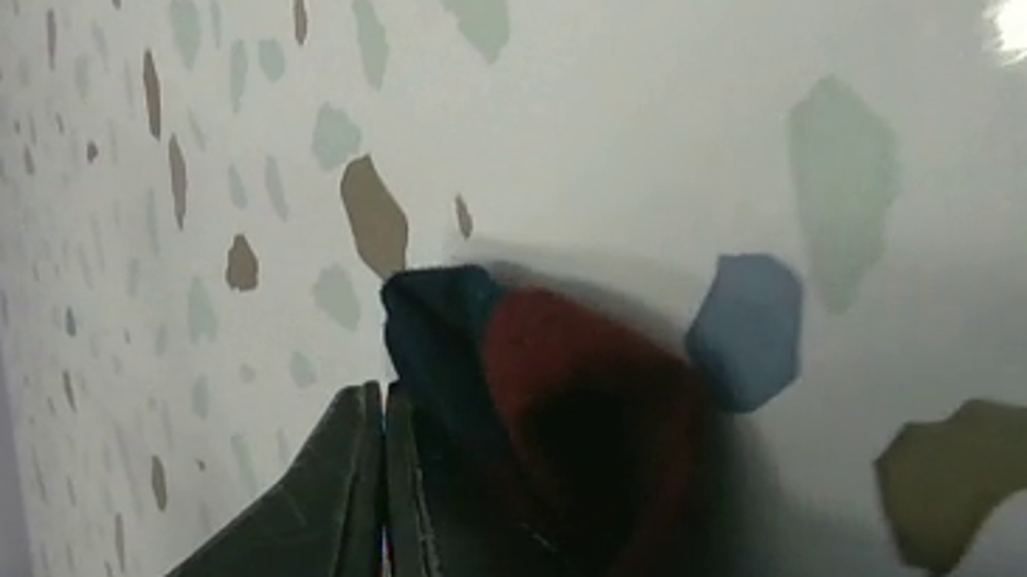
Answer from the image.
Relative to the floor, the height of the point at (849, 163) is 0.0 centimetres.
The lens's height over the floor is 6.6 centimetres.
